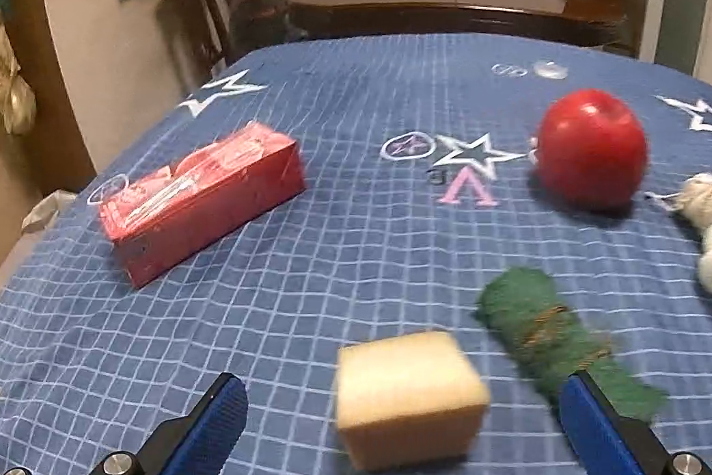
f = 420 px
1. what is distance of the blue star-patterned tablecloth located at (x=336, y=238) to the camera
24.1 cm.
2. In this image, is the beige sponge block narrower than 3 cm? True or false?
False.
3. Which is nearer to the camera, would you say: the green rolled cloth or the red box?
The green rolled cloth.
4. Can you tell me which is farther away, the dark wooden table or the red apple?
The dark wooden table.
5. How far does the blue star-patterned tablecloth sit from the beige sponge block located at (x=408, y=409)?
13.9 cm.
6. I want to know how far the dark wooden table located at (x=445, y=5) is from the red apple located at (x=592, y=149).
81.5 cm.
